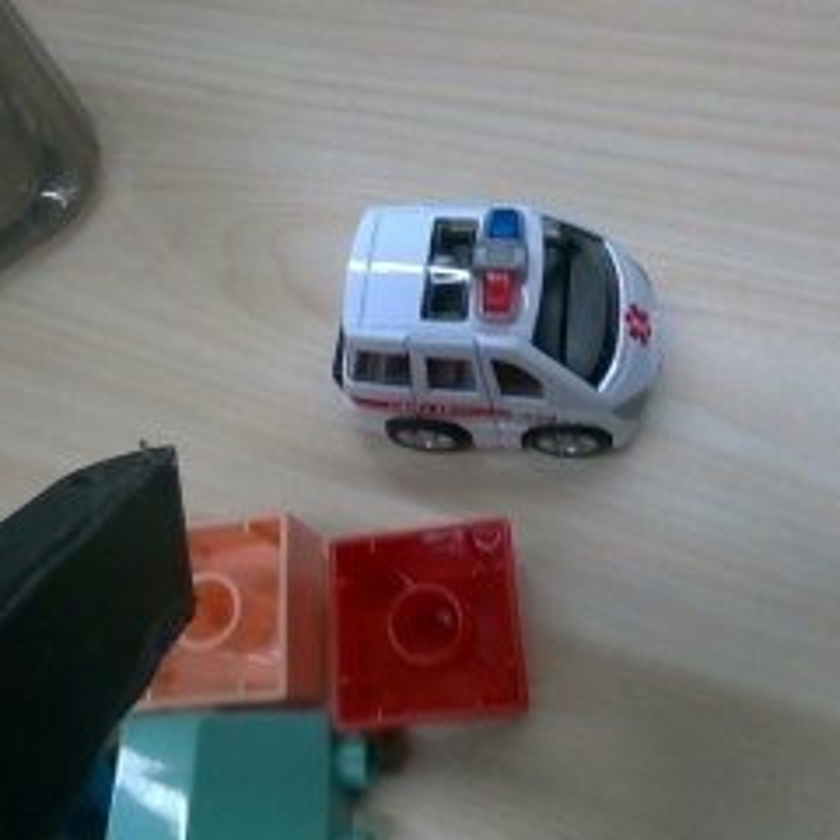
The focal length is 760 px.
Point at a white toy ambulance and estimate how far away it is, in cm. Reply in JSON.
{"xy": [495, 330], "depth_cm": 12.8}
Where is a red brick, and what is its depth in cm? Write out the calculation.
Position in the image: (428, 621)
Endpoints: (415, 529), (433, 717)
Apparent size = √((433 - 415)² + (717 - 529)²) = 189 px
Physical size ≈ 3.1 cm
Distance from the camera = focal length × physical size / apparent size = 760 × 3.1 / 189 = 12.5 cm
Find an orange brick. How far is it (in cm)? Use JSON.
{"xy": [232, 614], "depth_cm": 13.1}
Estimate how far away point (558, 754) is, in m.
0.137
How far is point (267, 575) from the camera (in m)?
0.134
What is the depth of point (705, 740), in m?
0.135
